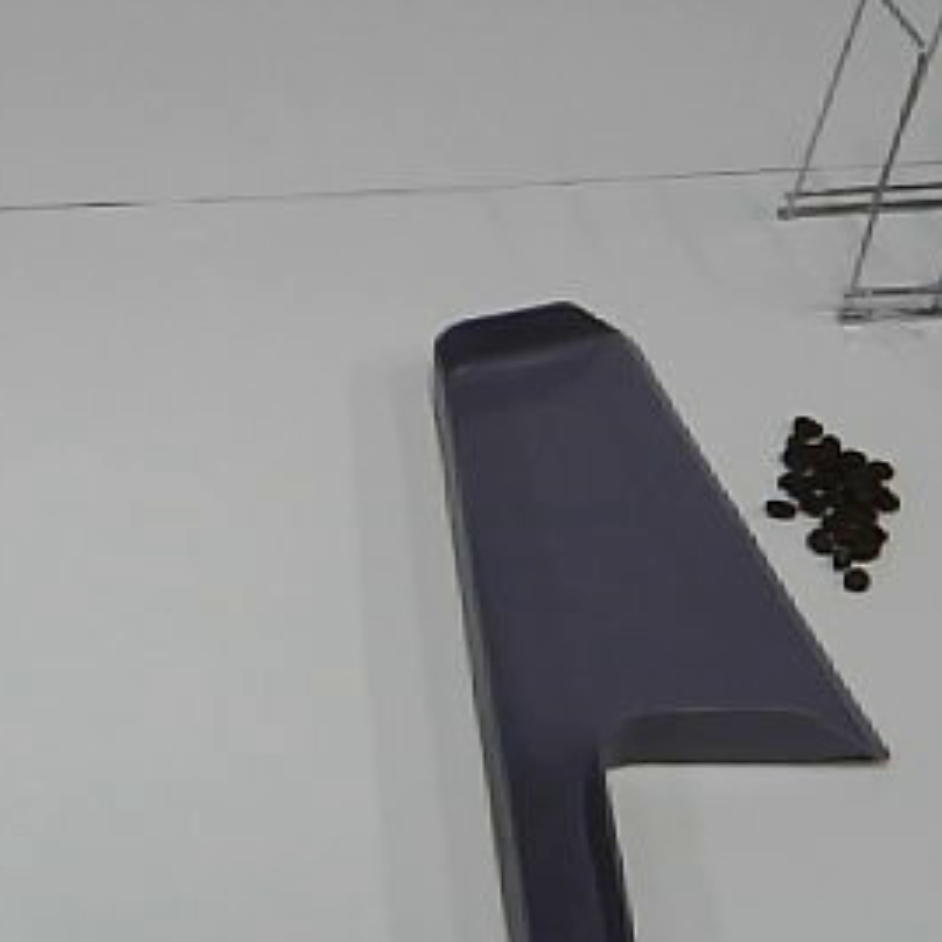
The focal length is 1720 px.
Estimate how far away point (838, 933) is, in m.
0.388
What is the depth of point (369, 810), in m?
0.408
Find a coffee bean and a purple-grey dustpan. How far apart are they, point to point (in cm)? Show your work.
Coffee bean: pixel (838, 499), depth ≈ 47.5 cm
Purple-grey dustpan: pixel (607, 558), depth ≈ 44.9 cm
Gap across the image ≈ 7.1 cm
Depth gap = 47.5 − 44.9 = 2.6 cm
Distance = √(gap across the image² + depth gap²) = √(7.1² + 2.6²) = 7.6 cm
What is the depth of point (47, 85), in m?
0.612
